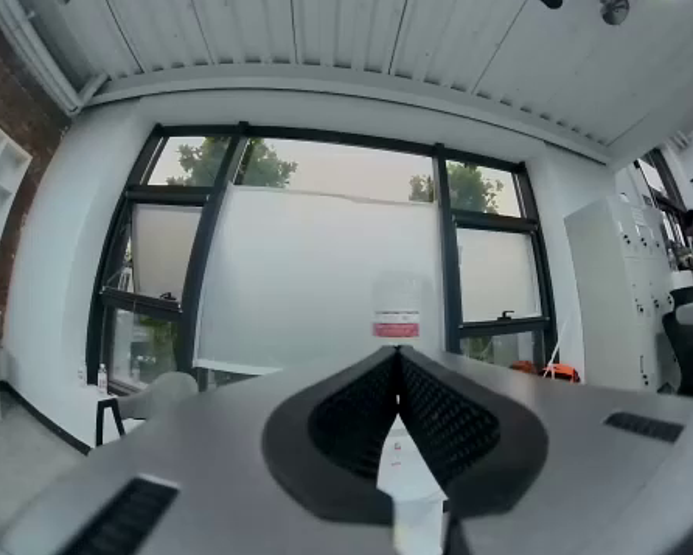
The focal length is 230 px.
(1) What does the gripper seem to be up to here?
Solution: Possibly reaching for a clear bottle.
(2) Given point (423,238) and the bottle located at (396,331), return the one closer to the camera.
Solution: Going with the bottle located at (396,331).
(3) I want to know how far point (226,325) is from the camera. Use metres.
Solution: Somewhere near 1.51 metres.
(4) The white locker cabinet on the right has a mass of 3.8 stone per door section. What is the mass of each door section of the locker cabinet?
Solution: Each door section has a mass of 3.8 stone.
(5) What distance separates point (302,352) from the camera? Use metres.
Solution: Maybe 1.50 metres.
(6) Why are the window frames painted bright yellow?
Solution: They're dark, not yellow.
(7) Point (398,288) is how far from the camera? Use metres.
Solution: Maybe 0.90 metres.
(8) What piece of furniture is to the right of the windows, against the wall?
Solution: A white locker-style cabinet.
